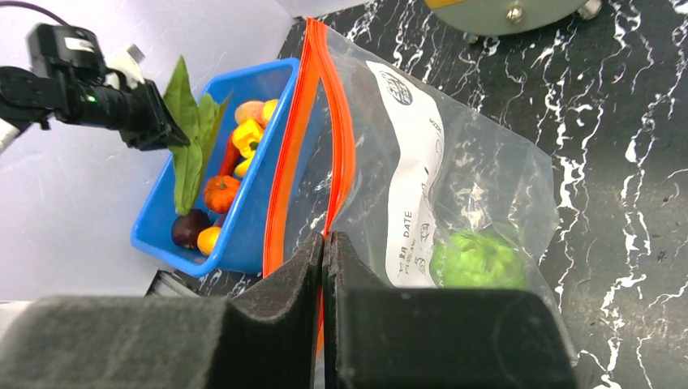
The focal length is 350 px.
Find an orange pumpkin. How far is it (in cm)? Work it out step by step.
Position in the image: (221, 190)
Opposite edges: (211, 210), (227, 176)
Apparent size = √((227 − 211)² + (210 − 176)²) = 38 px
Actual size ≈ 7.4 cm
Depth = focal length × actual size / apparent size = 350 × 7.4 / 38 = 68.2 cm
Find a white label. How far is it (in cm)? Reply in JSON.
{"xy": [75, 44], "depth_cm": 43.6}
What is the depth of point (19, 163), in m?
0.59
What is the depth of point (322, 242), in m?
0.14
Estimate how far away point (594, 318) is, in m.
0.33
